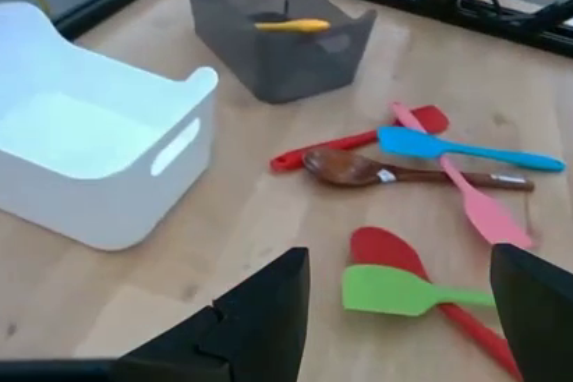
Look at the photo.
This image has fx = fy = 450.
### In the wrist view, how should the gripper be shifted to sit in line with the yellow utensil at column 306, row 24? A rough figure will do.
5 cm to the left, 5 cm up

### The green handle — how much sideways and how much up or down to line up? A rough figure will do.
5 cm to the right, 12 cm down

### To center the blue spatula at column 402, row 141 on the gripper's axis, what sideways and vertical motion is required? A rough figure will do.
3 cm to the right, 5 cm down

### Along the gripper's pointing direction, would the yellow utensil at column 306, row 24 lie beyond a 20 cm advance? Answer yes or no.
yes

